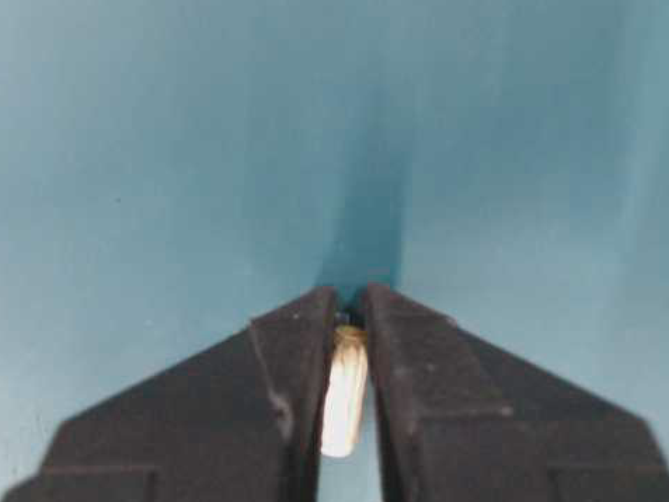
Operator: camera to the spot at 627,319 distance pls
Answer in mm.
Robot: ~160mm
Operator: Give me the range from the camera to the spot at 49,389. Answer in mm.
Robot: ~158mm
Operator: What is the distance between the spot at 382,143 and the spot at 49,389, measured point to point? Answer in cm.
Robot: ~7.1cm
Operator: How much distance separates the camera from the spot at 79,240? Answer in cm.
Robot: ~15.1cm
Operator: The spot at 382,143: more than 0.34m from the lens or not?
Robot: No
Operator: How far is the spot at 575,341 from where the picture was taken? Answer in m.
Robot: ~0.160m
